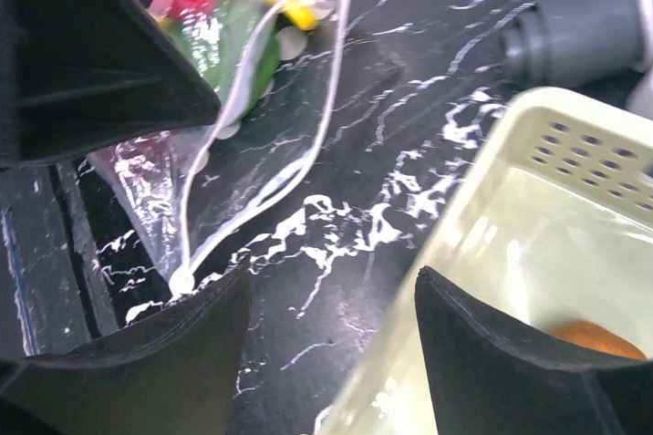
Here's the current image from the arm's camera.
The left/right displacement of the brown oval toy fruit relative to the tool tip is 5 inches right.
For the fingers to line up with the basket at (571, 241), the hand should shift 6 inches right.
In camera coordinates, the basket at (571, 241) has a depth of 9 inches.
